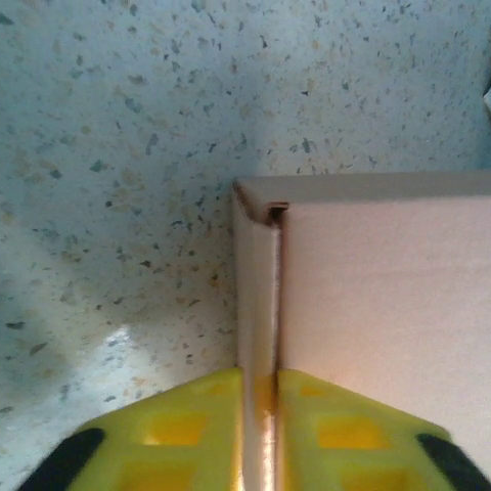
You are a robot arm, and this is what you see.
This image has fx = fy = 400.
**does the gripper's pointing line pass within 0.024 m of the paper box at [418, 327]
Return a boolean.**
false

**Along the line the hand is pointing, how far ahead of the fingertips does the paper box at [418, 327] lie, in m? Answer in a sentence.**
Along the tool axis, the paper box at [418, 327] sits beyond the tool tip by 0.024 m.

